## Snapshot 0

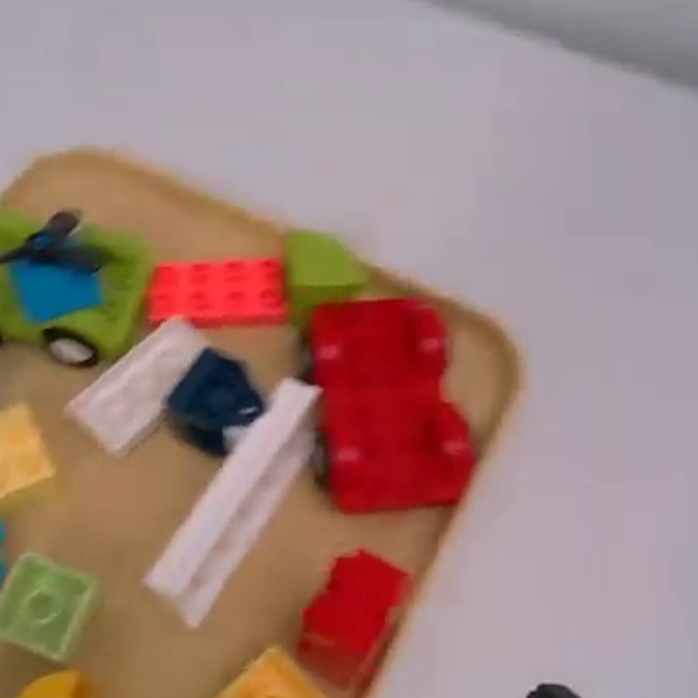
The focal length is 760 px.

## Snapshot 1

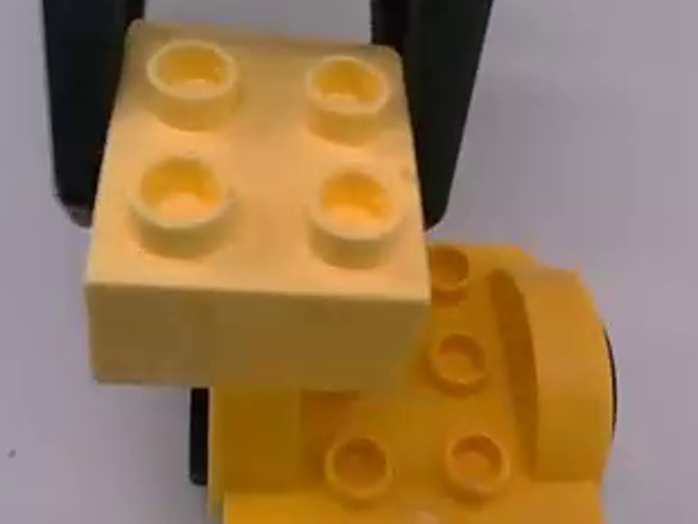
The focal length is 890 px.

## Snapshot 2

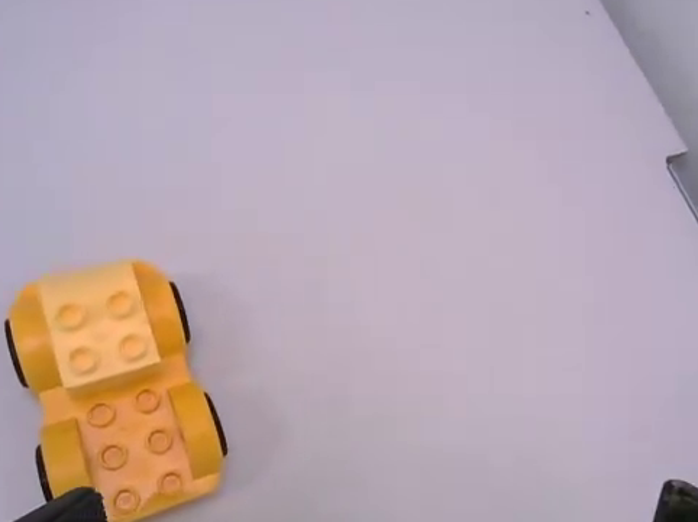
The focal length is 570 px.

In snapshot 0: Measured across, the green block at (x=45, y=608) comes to 1.4 in.
